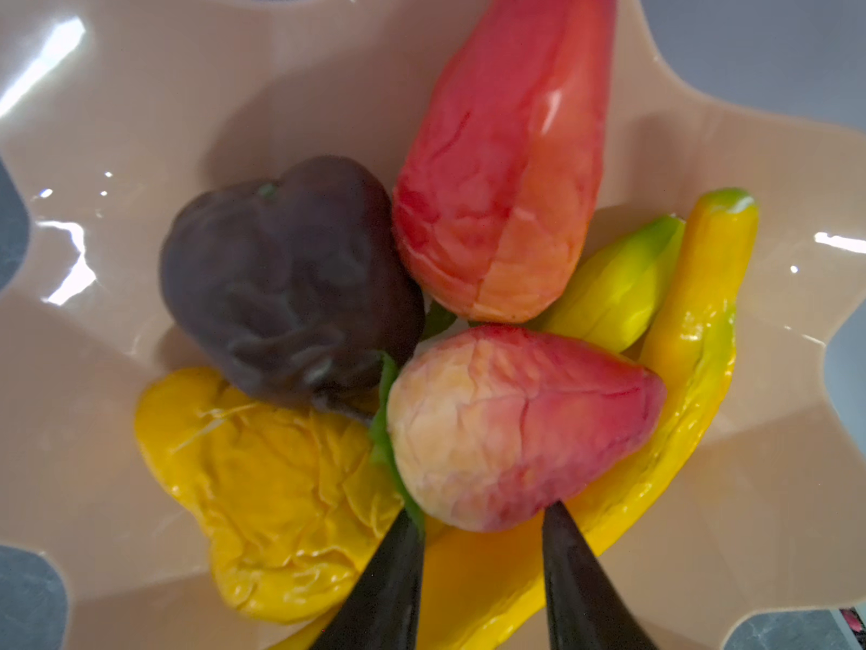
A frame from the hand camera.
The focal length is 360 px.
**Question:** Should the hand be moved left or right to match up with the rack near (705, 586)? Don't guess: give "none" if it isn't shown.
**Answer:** none

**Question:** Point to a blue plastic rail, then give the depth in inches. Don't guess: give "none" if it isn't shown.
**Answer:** none

**Question:** In which direction and by how much should the end effector translate sideways to align with the peach wavy-edged plate near (125, 169), in inches? Don't guess: give "none" if it isn't shown.
**Answer:** Something like 3.2 inches to the left.

**Question:** Point to a dark brown fruit, then give the depth in inches. Don't guess: give "none" if it isn't shown.
**Answer:** (288, 283), 3.1 inches

**Question:** how far r the fingers from the banana near (694, 348)
I need it in inches. Don't guess: give "none" if it isn't shown.
**Answer:** About 2.8 inches.

**Question:** For a straight-on approach to the red-and-cream strawberry near (518, 429), what lateral and vertical repositioning does the gripper need first, in inches? Don't guess: give "none" if it isn't shown.
**Answer:** Approximately 0.3 inches to the right and 1.2 inches up.

